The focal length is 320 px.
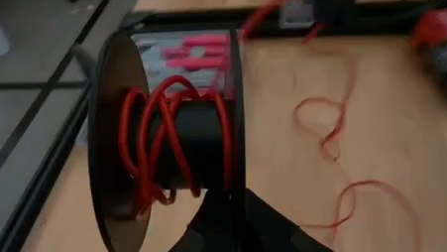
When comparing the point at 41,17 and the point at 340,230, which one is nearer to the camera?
the point at 340,230

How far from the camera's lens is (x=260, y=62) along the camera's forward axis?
1.729 ft

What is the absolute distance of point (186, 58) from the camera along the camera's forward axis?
0.515 metres

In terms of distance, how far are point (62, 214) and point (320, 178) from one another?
0.305m

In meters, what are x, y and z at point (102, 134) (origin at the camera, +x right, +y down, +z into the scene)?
(-0.038, 0.003, 0.100)

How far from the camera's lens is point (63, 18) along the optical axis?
2.455m

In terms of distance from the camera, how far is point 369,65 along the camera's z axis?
1.626 ft

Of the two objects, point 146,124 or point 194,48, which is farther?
point 194,48

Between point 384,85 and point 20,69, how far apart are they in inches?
88.51

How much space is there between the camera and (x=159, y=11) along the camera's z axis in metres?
0.642

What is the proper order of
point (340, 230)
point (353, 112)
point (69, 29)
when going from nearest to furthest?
point (340, 230) < point (353, 112) < point (69, 29)

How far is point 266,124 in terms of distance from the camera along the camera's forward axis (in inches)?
17.00

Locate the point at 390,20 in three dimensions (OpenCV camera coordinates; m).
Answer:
(0.262, -0.165, 0.524)

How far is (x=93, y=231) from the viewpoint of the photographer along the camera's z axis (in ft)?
1.137

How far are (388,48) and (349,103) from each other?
0.471ft

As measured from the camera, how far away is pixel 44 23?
243.8 centimetres
